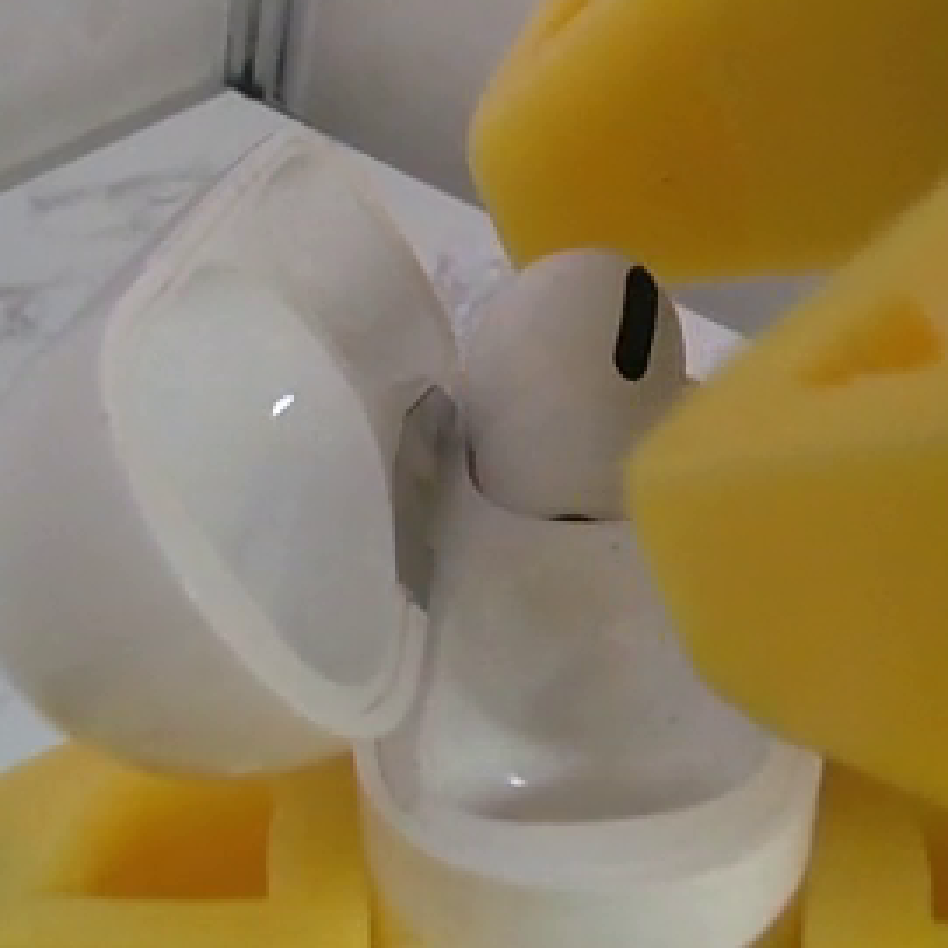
Input: A robot ignoring depth compares the image sizes of the whitish earbud at x=575, y=365 and the lid at x=141, y=631. Would it overestimate or underestimate the true size of the lid at x=141, y=631 relative to the whitish earbud at x=575, y=365?
Output: overestimate
Input: Which direction, as seen by the camera, would carry the whitish earbud at x=575, y=365 away from the lid at x=141, y=631 rather than toward it: right or left?
Output: right
Input: If the gripper traveled in a straight line from the camera to each object, which trip would be shorter, the whitish earbud at x=575, y=365 or the lid at x=141, y=631?
Output: the lid
Input: If we keep only the pixel columns to the left of the whitish earbud at x=575, y=365's center, is the lid at x=141, y=631's center kept?
Output: yes
